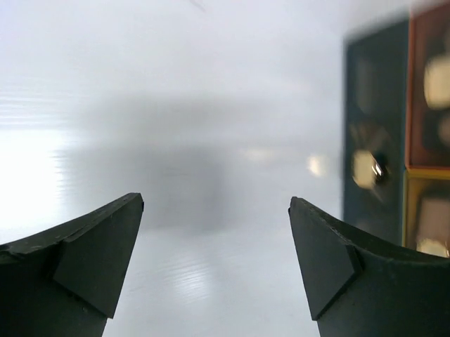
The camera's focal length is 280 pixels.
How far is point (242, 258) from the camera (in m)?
0.31
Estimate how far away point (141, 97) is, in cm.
25.7
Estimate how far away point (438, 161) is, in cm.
27.4
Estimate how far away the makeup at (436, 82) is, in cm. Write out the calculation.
Real size ≈ 5.1 cm
Opposite edges: (436, 56), (436, 109)
Size in pixels = 109 − 56 = 53 px
Depth = focal length × real size / size in pixels = 280 × 5.1 / 53 = 26.9 cm
